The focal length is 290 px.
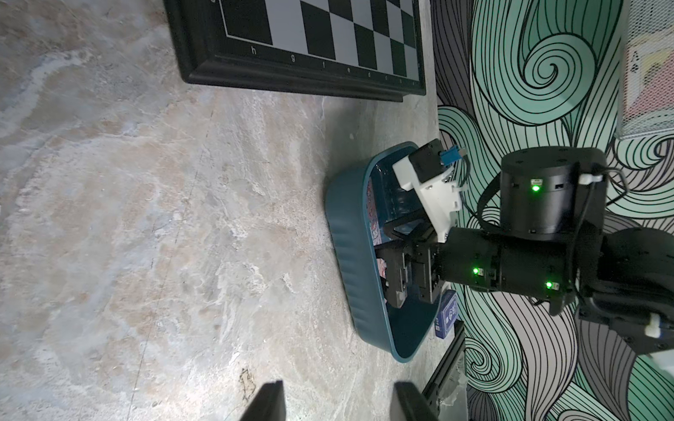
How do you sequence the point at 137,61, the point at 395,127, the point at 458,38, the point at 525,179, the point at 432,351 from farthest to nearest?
the point at 458,38 → the point at 432,351 → the point at 395,127 → the point at 525,179 → the point at 137,61

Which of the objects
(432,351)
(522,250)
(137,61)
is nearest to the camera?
(137,61)

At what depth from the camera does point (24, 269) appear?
15.2cm

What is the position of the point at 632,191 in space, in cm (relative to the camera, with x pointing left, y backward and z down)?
(-51.6, -50.0, -3.1)

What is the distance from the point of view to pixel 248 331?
0.252 m

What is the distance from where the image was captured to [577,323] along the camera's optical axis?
0.579m

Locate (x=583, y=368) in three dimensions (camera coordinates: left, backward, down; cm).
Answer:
(-52.8, -58.7, 31.8)

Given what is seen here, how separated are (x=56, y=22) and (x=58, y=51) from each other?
1.5cm

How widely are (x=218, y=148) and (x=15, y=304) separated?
0.490 ft

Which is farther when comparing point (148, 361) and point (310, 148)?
point (310, 148)

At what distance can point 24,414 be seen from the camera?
0.484 feet

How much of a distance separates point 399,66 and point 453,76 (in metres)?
0.310

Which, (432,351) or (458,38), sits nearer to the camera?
(432,351)

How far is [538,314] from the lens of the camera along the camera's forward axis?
0.619 m

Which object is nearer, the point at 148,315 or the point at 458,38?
the point at 148,315

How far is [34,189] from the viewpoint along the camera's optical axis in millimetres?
158

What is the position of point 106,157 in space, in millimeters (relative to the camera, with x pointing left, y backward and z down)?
(145, -183, -31)

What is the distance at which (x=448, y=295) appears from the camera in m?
0.613

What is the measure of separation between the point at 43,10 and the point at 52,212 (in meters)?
0.105

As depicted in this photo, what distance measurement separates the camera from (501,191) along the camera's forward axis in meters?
0.263

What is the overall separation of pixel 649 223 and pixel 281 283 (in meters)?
0.637

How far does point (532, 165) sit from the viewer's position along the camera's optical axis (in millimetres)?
234

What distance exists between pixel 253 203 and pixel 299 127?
0.096 metres
